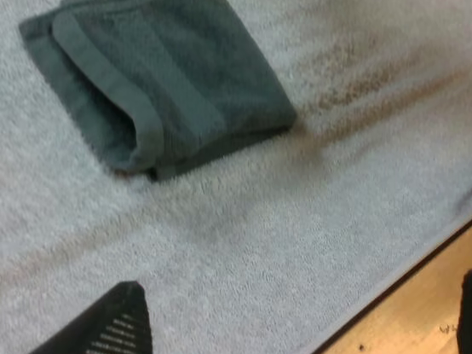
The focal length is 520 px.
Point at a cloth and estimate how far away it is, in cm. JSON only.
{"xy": [167, 86], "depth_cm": 36.4}
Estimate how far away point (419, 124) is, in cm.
51.4
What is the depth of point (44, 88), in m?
0.356
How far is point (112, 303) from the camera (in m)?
0.086
